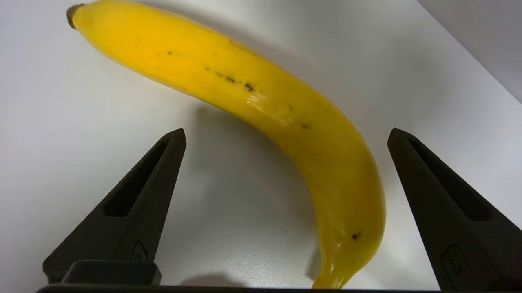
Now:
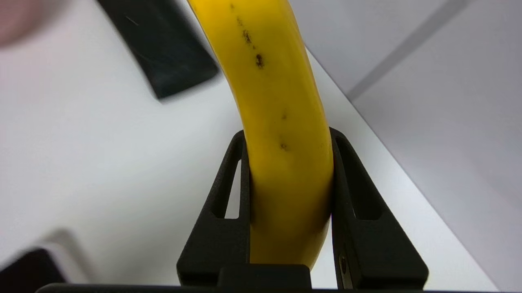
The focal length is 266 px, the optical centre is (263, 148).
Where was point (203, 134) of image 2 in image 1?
[35, 15]
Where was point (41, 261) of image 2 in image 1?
out of view
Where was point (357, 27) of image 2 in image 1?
out of view
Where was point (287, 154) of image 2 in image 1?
moved
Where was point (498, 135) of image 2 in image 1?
out of view
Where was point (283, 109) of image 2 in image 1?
moved
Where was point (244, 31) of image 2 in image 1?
moved
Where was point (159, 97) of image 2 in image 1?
out of view
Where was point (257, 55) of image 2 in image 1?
moved
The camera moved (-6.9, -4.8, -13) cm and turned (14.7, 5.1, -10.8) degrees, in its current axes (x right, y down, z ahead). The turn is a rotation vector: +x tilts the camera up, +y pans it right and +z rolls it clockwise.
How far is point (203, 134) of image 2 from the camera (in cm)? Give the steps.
In image 1: (35, 15)
Lens distortion: small
Without the rotation = (35, 15) rotated by (-14.7, -5.1, 10.8) degrees = (42, 46)
Shift in x = 42 - 203 = -161 px
Pixels from centre = 42 - 263 = -221 px
Depth = (focal length × move right - pixels from centre × move ahead) / shift = (266 × (-6.9) - (-221) × (-13)) / (-161) = (-1835.4 - 2873) / (-161) = -4708.4 / (-161) = 29.2 cm
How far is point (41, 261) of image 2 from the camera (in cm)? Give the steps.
In image 1: out of view, so can't triangulate
Depth ≈ 21.4 cm
